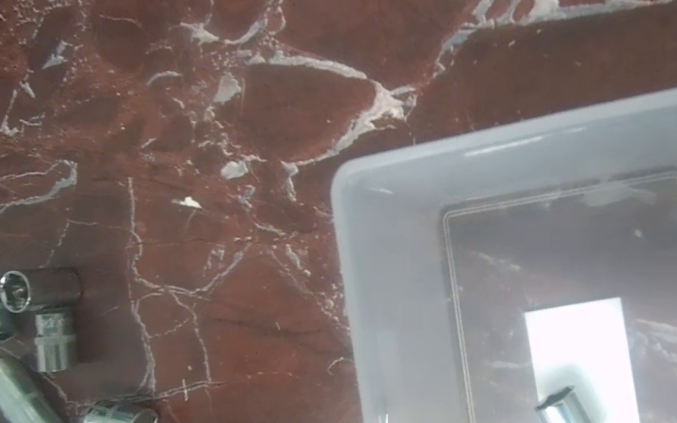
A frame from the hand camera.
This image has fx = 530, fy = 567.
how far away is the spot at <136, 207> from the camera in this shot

0.276 meters

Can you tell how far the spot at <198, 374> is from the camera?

0.259 meters

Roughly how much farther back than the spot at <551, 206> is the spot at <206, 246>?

0.070 meters

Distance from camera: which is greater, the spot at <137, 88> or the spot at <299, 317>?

the spot at <137, 88>

